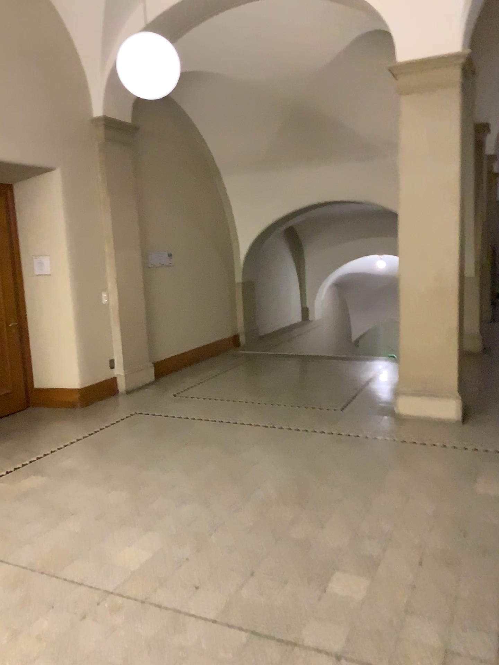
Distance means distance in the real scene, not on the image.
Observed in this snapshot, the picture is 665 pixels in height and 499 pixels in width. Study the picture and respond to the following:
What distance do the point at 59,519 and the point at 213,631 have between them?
1529 mm

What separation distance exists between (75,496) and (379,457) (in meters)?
2.31

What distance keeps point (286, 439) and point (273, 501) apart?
1.19 m

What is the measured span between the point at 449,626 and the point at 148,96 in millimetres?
4090

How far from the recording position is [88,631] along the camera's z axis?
2.51m

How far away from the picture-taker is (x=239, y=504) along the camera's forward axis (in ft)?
12.1

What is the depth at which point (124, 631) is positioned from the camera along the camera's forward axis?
98.4 inches

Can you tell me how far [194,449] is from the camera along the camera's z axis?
4.72 meters

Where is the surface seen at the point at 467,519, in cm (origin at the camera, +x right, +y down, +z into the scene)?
(133, 118, 333)

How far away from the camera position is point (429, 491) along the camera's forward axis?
3734 millimetres

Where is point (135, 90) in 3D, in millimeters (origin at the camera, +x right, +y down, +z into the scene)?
(-895, -1853, 4355)

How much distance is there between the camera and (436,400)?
495cm

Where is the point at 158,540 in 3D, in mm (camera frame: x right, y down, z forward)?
(-534, 1279, 3273)

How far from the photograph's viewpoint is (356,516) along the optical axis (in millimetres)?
3441

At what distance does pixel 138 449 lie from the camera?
15.6 feet

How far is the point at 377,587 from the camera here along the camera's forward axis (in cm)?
273
